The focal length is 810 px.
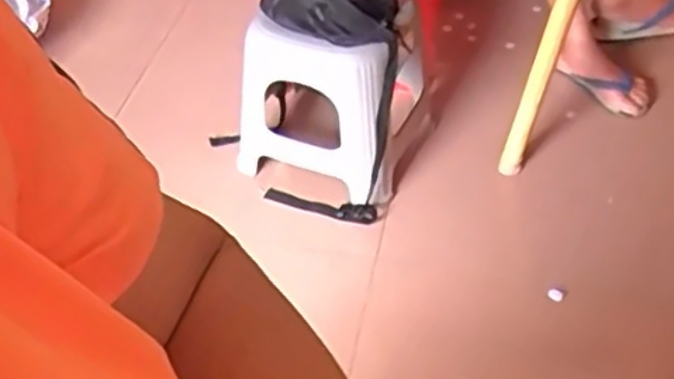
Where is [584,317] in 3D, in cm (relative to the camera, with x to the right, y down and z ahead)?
(50.0, 25.9, 164.9)

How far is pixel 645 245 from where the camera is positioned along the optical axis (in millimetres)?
1620

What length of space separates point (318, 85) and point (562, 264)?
0.693m

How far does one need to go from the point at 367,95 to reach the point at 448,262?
1.889 ft

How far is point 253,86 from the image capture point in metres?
1.423

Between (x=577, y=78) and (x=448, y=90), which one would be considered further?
(x=448, y=90)

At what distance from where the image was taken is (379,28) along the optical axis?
4.273ft

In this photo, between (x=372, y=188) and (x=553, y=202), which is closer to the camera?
(x=372, y=188)

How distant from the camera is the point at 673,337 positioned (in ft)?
5.146

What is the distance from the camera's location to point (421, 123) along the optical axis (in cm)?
165.1

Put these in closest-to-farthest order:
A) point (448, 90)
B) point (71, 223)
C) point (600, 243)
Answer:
point (71, 223) → point (600, 243) → point (448, 90)

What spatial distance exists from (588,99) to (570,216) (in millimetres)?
249

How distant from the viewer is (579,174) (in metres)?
1.694

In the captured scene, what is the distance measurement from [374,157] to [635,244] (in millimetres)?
595

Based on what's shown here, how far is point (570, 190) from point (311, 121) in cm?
55.8

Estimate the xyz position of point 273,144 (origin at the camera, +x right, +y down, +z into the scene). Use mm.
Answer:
(-117, -83, 1484)

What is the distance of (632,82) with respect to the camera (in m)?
1.716

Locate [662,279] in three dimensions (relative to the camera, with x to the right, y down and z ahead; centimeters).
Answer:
(63.0, 17.5, 159.0)

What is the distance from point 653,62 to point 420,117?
55.6 cm

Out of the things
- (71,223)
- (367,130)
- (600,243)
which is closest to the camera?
(71,223)

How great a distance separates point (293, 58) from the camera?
4.465ft

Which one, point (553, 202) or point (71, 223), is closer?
point (71, 223)

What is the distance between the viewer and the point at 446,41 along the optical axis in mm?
1923
